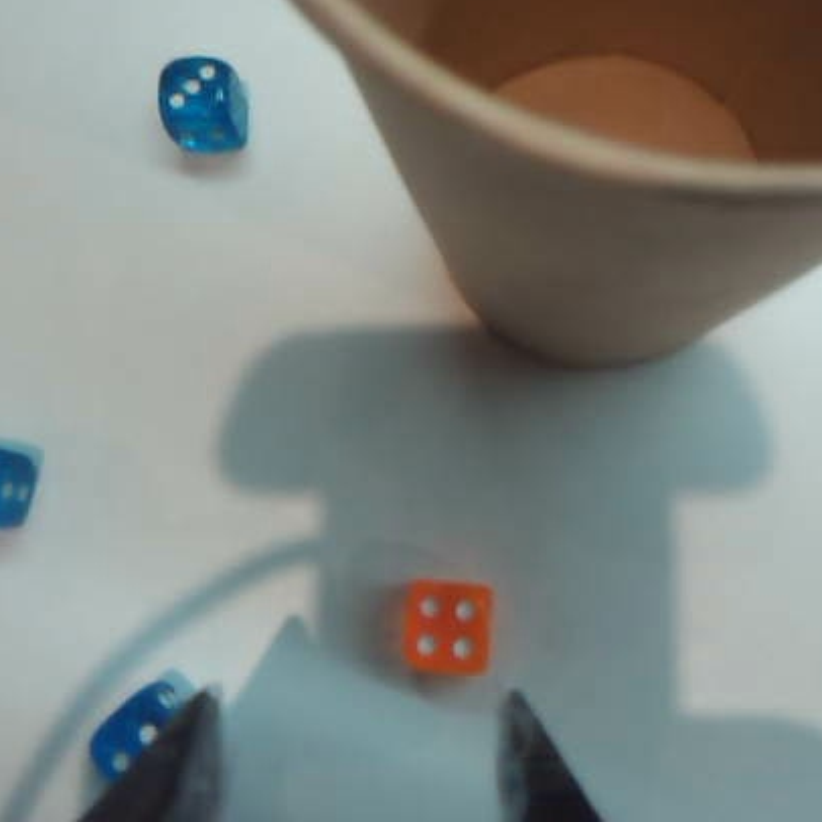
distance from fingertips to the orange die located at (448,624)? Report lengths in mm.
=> It measures 31mm.
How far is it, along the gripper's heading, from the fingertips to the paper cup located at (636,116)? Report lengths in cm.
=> The paper cup located at (636,116): 8cm.
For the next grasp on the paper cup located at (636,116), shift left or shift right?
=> That's right.
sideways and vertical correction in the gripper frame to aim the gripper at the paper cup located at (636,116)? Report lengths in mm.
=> It's 38mm right and 33mm up.
